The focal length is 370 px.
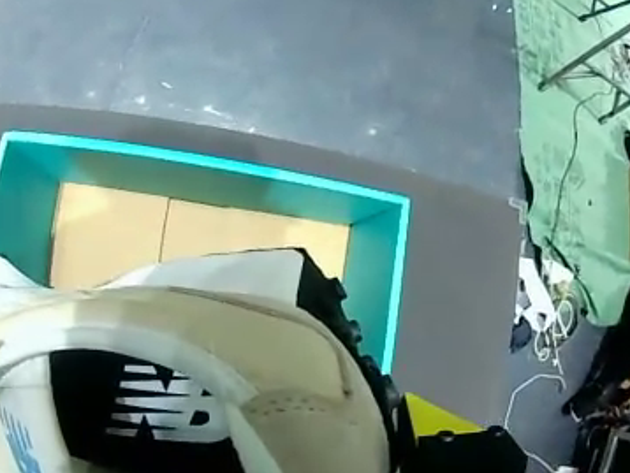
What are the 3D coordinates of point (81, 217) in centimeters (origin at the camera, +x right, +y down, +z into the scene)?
(-26.7, -2.6, 36.5)

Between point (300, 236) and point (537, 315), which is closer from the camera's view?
point (300, 236)

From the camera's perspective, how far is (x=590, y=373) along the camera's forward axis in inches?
58.16

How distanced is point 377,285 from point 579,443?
208.8 cm

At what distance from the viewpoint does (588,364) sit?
1.479 metres

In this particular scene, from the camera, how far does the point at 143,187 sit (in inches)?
14.13

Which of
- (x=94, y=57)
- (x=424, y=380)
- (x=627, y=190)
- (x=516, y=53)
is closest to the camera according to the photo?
(x=424, y=380)

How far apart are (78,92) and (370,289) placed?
1311 millimetres

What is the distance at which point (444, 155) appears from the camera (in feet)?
4.477

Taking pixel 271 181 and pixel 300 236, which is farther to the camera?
pixel 300 236

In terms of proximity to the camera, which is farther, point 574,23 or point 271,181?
point 574,23

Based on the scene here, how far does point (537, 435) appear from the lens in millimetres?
1374

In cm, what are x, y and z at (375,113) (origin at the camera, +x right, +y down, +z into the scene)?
(21.2, -45.7, 131.5)

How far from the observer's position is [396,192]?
465 mm

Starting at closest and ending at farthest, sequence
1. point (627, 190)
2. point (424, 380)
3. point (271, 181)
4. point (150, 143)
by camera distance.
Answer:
point (271, 181)
point (150, 143)
point (424, 380)
point (627, 190)

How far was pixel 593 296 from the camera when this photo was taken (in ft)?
4.939

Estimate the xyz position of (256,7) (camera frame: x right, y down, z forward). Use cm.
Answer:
(-26.0, -88.6, 124.7)

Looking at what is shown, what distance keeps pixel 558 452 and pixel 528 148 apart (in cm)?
159.2

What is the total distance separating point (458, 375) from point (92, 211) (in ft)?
1.685

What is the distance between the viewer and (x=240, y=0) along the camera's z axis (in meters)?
1.237

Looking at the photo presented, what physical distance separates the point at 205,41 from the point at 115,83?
355 mm

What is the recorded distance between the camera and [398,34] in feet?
4.505

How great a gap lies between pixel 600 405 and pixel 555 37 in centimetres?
210.8
